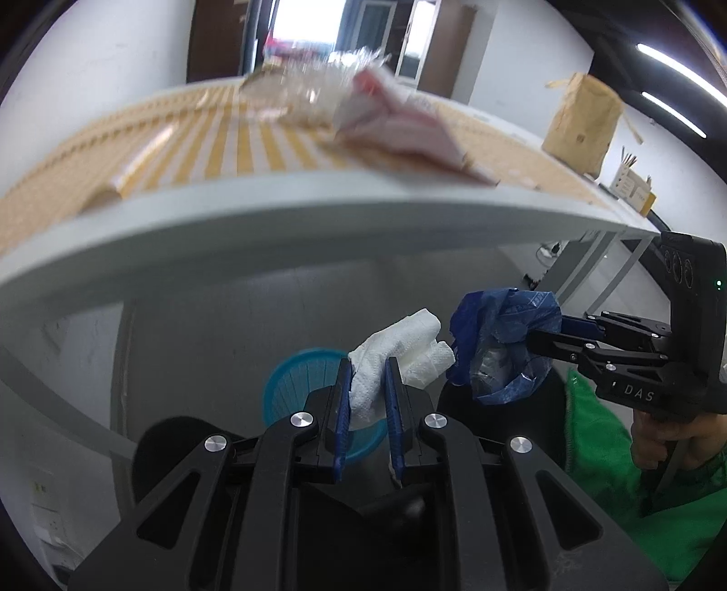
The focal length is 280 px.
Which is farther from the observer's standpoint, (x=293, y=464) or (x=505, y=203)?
(x=505, y=203)

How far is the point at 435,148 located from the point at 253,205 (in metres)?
0.14

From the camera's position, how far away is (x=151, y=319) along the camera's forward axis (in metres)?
0.83

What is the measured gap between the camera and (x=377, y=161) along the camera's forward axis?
18.7 centimetres

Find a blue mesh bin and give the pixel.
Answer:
(296, 386)

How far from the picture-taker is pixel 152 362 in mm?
729

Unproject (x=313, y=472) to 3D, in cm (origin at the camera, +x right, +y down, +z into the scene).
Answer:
(-1.5, 4.8, 6.8)

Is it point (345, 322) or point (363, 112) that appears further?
point (345, 322)

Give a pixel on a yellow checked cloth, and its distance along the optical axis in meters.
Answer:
(204,146), 0.169 meters

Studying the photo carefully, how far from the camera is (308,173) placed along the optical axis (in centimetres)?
15.1

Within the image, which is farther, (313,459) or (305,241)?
(305,241)

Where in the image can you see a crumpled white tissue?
(399, 354)

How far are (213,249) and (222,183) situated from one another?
0.04m

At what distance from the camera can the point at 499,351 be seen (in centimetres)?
18.5

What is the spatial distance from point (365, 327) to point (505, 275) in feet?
3.00

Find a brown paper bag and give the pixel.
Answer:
(581,117)

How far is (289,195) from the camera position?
13.1cm

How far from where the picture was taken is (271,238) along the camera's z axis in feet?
0.46

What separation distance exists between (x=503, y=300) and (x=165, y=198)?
8.79 inches

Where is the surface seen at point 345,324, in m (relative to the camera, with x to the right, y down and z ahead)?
(-0.074, 0.078, 1.010)

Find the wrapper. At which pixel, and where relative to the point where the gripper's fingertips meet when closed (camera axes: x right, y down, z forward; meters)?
(499, 336), offset (0.097, -0.010, 0.054)

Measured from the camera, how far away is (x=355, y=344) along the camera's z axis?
0.96m
